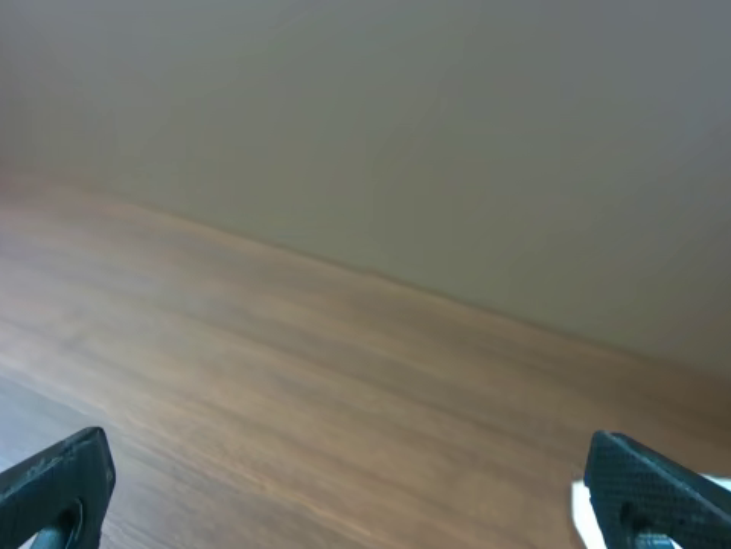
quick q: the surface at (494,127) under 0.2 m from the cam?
No.

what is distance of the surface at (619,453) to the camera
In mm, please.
Roughly 86 mm.

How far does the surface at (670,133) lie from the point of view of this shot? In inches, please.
Roughly 19.5 in.

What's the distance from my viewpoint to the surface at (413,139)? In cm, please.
Roughly 58.4 cm.

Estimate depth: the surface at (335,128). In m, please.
Roughly 0.611 m.

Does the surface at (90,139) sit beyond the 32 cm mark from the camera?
Yes.

